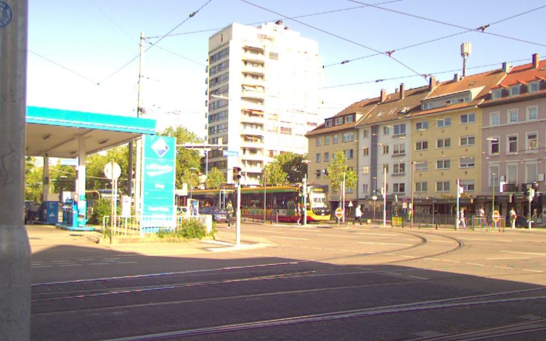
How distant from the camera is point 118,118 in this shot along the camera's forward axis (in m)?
23.0

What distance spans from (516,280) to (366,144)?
72.8m

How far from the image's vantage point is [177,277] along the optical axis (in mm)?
9080

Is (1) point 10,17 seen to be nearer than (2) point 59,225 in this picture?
Yes

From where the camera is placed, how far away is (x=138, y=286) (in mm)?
7891

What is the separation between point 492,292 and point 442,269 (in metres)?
2.83

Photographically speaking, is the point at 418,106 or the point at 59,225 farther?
the point at 418,106

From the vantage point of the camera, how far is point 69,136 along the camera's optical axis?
2628cm

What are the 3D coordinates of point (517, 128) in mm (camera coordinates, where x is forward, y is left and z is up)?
(62499, -28298, 4616)

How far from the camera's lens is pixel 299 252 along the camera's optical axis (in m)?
14.6

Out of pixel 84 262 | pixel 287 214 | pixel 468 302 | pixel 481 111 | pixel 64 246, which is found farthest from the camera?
pixel 481 111

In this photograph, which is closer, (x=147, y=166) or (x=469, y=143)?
(x=147, y=166)

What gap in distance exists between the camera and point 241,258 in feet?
41.6

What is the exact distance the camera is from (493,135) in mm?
55330

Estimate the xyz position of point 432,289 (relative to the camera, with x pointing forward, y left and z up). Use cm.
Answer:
(858, -262, -190)

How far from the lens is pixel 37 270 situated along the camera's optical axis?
9841 mm

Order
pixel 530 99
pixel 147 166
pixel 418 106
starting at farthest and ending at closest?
pixel 418 106
pixel 530 99
pixel 147 166

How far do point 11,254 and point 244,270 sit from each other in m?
7.24

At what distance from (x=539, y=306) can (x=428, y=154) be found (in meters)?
67.4

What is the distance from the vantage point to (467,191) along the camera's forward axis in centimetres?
6710

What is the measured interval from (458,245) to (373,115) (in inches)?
2516

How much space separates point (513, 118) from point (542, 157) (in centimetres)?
554

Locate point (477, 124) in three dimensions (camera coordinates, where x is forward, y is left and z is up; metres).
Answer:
(66.71, -25.33, 5.47)
